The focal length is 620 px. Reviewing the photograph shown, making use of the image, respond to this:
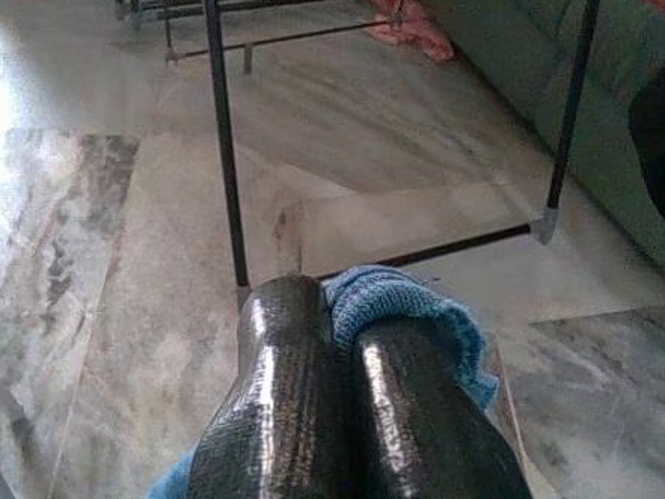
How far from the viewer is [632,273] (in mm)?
1036

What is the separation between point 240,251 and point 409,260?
0.275 meters

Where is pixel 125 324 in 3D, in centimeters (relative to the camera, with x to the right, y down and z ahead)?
(-28.6, 10.5, 83.2)

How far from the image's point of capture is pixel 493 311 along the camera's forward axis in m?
0.942

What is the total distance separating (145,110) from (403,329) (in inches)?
43.64

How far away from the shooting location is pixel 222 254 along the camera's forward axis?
93.2cm

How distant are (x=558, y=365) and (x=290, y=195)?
489 mm

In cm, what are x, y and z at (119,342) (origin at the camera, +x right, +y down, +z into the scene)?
(-28.9, 12.7, 81.4)

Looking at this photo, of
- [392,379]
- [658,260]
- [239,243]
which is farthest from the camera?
[658,260]

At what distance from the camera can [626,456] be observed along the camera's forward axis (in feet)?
2.726

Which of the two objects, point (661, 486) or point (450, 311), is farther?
point (661, 486)

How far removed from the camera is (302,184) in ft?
3.429

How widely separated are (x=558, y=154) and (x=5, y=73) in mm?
975

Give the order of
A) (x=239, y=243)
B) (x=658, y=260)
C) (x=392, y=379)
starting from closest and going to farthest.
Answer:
1. (x=392, y=379)
2. (x=239, y=243)
3. (x=658, y=260)

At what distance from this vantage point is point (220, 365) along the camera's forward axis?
0.816 m

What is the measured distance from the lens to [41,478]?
68.9 cm

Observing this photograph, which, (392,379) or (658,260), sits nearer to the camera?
(392,379)

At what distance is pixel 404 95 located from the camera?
1235 millimetres

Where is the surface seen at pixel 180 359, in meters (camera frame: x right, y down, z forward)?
(-0.206, 0.149, 0.813)

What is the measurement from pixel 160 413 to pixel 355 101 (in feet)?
2.327

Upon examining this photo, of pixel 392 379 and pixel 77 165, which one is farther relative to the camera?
pixel 77 165

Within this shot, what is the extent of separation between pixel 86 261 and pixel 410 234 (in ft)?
1.665

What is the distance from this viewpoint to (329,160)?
1.089 metres
